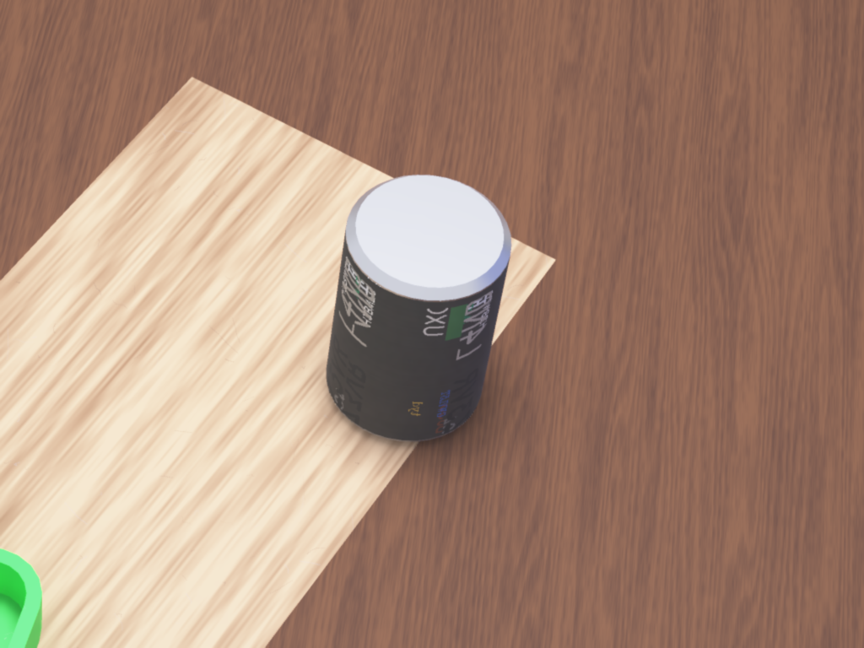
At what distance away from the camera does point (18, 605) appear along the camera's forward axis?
46.80 inches

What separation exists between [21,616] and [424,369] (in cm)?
21.1

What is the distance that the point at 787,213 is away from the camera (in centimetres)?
139.5

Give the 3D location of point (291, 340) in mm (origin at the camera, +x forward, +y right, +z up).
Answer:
(1304, -67, -8)

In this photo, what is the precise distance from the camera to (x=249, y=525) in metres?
1.23

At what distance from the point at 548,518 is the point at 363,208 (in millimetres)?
168

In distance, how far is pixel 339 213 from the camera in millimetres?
1360

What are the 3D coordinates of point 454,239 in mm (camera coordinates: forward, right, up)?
(1209, 10, 37)

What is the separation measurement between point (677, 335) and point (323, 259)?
177 millimetres

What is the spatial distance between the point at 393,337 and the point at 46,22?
0.32 meters

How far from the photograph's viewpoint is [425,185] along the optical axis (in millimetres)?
1228

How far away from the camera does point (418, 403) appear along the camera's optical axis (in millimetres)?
1247

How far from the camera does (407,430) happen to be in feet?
4.14

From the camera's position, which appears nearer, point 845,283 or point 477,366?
point 477,366

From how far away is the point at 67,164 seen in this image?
53.51 inches

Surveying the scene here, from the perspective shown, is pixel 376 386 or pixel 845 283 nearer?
pixel 376 386

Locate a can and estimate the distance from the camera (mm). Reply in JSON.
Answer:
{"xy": [416, 306], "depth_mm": 1194}
